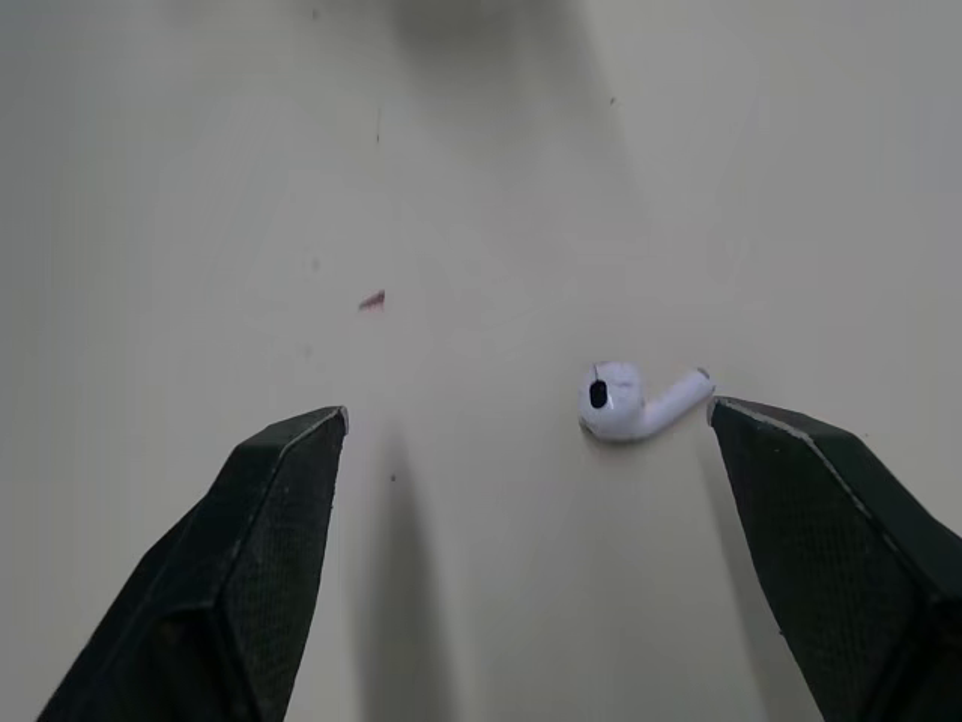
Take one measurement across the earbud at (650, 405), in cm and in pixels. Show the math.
Actual size ≈ 2.4 cm
Opposite edges: (579, 399), (690, 409)
Apparent size = sqrt((690 - 579)^2 + (409 - 399)^2) = 111 px
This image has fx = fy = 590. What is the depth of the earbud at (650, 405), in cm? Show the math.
Distance from the camera = focal length * actual size / apparent size = 590 * 2.4 / 111 = 12.8 cm
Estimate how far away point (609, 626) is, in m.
0.12
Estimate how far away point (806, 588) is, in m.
0.07
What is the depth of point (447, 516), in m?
0.13
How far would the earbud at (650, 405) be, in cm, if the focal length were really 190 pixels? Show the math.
Distance from the camera = focal length * actual size / apparent size = 190 * 2.4 / 111 = 4.1 cm
